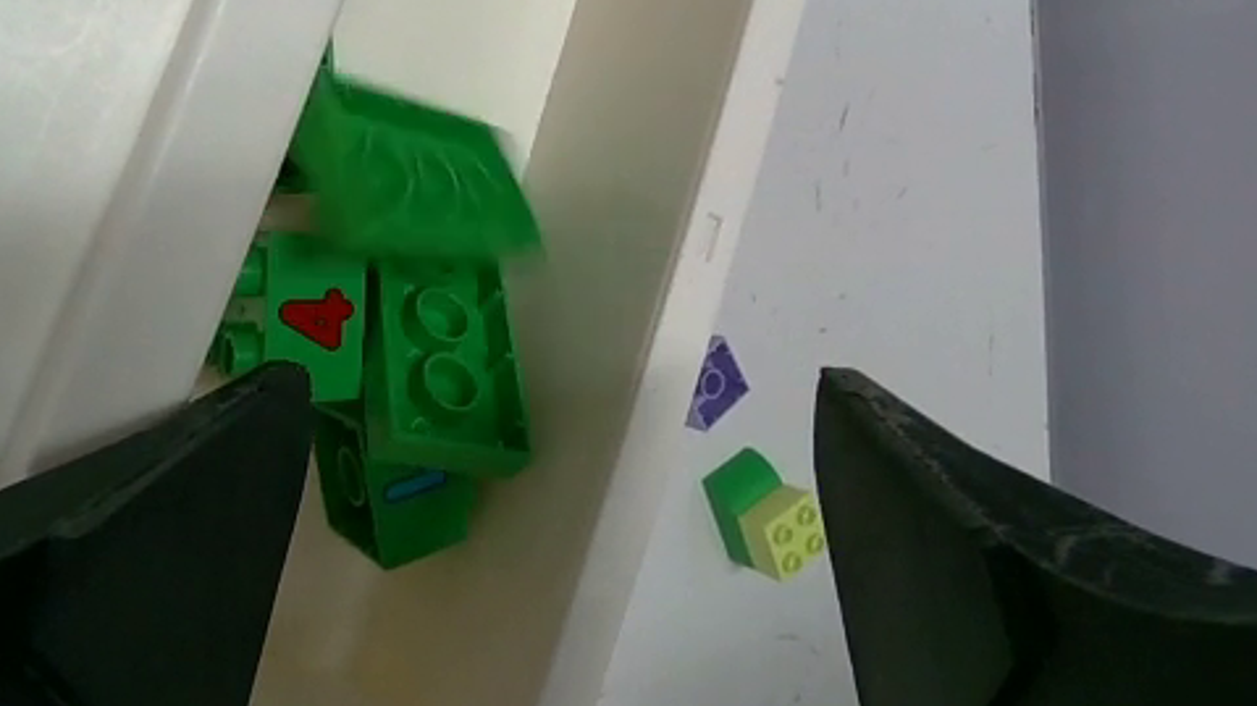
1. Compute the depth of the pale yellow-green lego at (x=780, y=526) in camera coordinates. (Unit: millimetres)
Approximately 482 millimetres.
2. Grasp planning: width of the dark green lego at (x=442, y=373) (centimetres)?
My estimate is 3.1 centimetres.
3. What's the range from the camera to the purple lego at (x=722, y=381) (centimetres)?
Its depth is about 47.4 centimetres.
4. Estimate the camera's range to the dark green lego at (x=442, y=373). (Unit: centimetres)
20.6 centimetres, roughly.
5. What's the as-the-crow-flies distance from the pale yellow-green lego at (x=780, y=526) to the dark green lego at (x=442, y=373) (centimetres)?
Roughly 31.6 centimetres.
